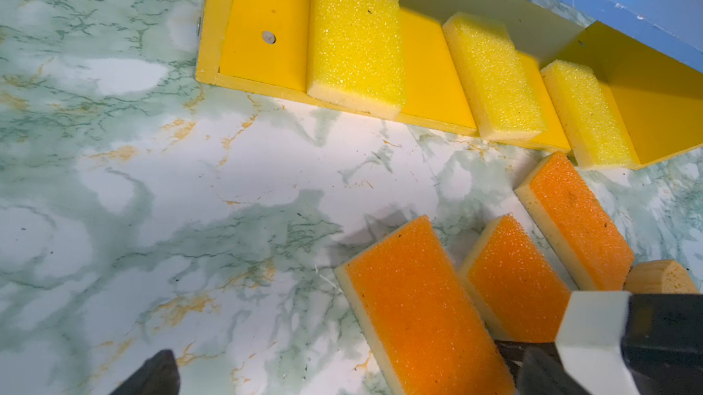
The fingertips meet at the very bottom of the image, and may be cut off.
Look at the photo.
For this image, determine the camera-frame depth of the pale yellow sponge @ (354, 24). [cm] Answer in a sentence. The camera is 25.7 cm from the pale yellow sponge @ (354, 24).
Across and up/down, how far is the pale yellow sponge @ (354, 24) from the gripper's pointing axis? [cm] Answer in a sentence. The sideways and vertical offset from the gripper's axis to the pale yellow sponge @ (354, 24) is 1.0 cm right and 6.1 cm up.
